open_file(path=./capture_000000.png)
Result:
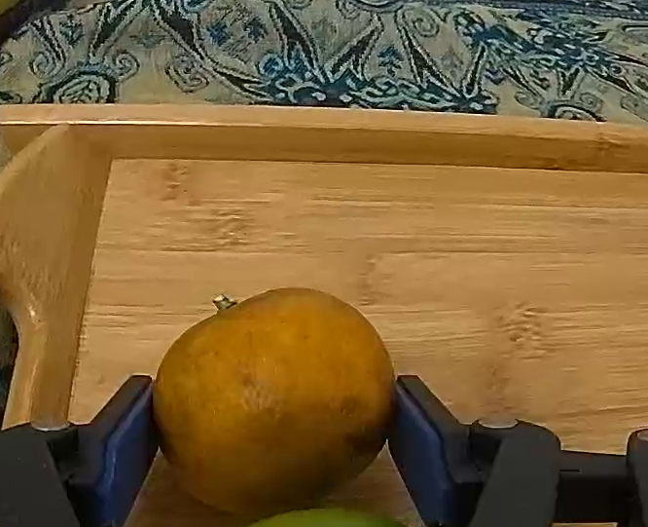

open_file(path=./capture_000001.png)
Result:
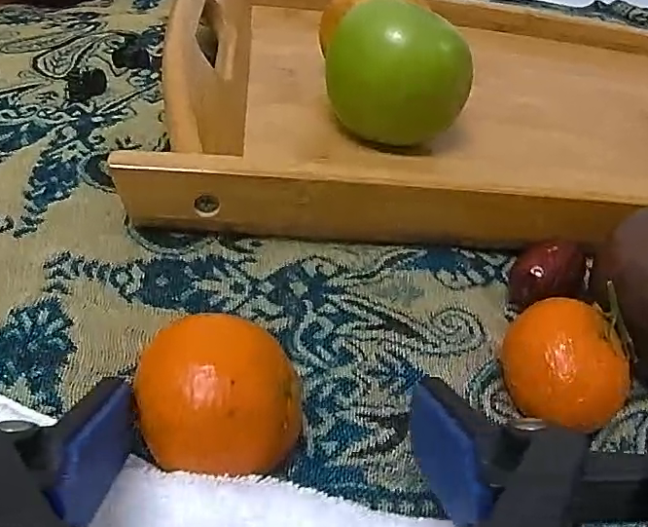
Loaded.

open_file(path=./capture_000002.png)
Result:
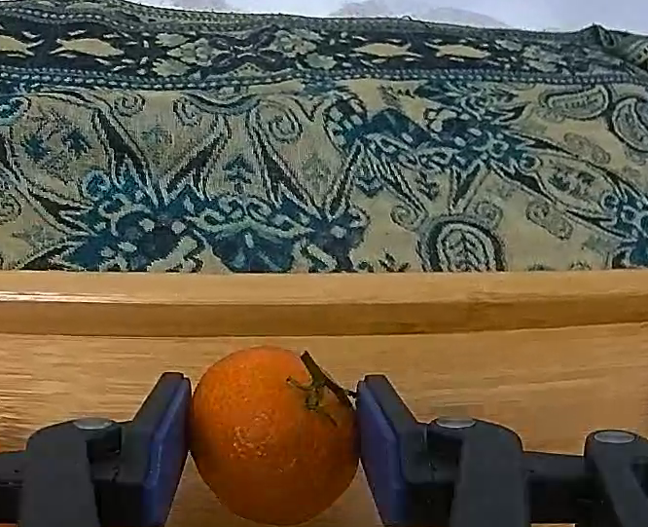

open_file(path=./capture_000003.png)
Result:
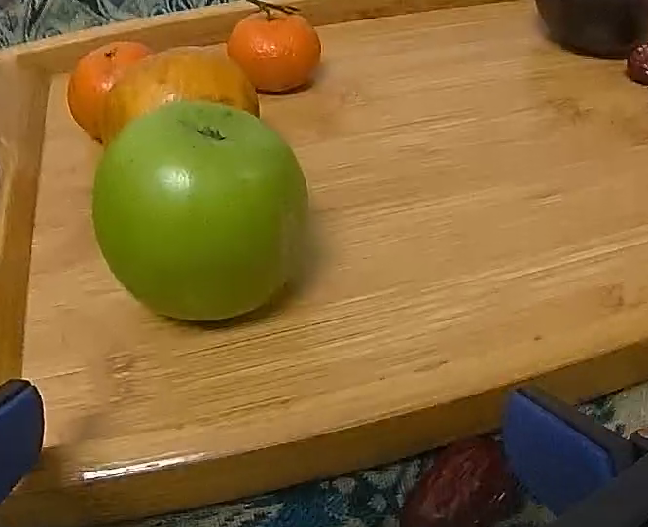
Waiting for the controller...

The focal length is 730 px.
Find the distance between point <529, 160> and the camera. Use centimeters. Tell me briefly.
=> Point <529, 160> has a depth from the camera of 26.5 centimetres.
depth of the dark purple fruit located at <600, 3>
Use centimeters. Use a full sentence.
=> The depth of the dark purple fruit located at <600, 3> is 30.4 centimetres.
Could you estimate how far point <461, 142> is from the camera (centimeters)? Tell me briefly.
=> Point <461, 142> sits 27.5 centimetres from the camera.
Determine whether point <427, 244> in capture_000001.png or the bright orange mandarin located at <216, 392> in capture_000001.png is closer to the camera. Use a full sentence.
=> Comparing point <427, 244> in capture_000001.png with the bright orange mandarin located at <216, 392> in capture_000001.png, the nearer to the camera is the bright orange mandarin located at <216, 392> in capture_000001.png.
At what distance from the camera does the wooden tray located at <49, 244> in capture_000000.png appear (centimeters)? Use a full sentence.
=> Relative to the camera, the wooden tray located at <49, 244> in capture_000000.png sits at a depth of 20.7 centimetres.
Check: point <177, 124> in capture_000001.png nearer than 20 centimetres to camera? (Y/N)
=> N
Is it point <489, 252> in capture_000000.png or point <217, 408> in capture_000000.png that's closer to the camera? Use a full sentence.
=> Comparing point <489, 252> in capture_000000.png and point <217, 408> in capture_000000.png, the smaller distance from the camera belongs to point <217, 408> in capture_000000.png.
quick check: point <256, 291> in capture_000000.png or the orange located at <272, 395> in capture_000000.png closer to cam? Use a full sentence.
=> Looking at point <256, 291> in capture_000000.png and the orange located at <272, 395> in capture_000000.png, the camera sits closer to the orange located at <272, 395> in capture_000000.png.
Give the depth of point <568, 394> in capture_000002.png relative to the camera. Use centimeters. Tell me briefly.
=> The camera depth at point <568, 394> in capture_000002.png is 22.4 centimetres.
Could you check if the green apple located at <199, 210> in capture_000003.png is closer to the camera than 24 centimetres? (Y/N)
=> Y
